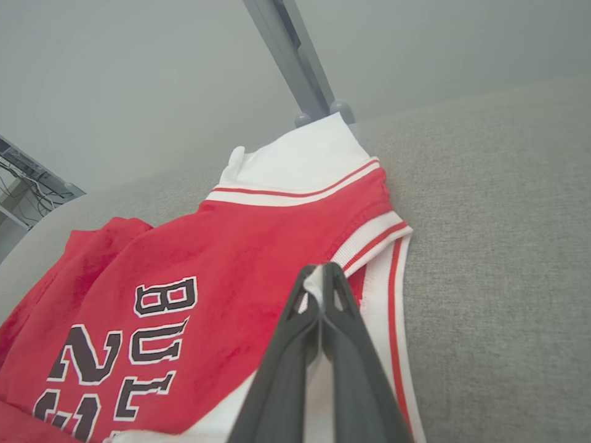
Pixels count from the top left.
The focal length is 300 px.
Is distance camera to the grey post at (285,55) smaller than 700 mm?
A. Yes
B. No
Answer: A
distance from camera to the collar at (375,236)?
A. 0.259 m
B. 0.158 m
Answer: B
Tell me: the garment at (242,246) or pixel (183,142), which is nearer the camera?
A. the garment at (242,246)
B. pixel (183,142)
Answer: A
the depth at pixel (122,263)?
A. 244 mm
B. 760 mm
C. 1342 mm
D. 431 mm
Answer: A
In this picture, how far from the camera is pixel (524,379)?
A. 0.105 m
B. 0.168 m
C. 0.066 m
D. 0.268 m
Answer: A
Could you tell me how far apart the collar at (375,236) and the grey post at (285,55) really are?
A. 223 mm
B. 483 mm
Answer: B
